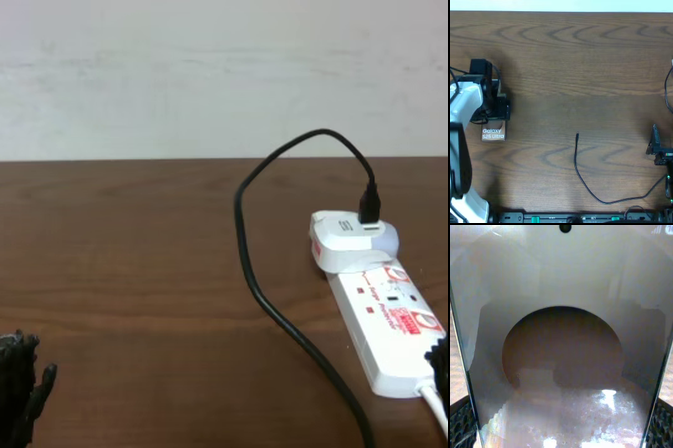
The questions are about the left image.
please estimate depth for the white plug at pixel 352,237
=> The range from the camera to the white plug at pixel 352,237 is 33.6 centimetres.
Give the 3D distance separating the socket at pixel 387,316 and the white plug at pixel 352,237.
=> In the real scene, the socket at pixel 387,316 and the white plug at pixel 352,237 are separated by 7.1 centimetres, point to point.
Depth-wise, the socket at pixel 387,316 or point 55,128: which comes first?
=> Of the socket at pixel 387,316 and point 55,128, the shallower in depth is the socket at pixel 387,316.
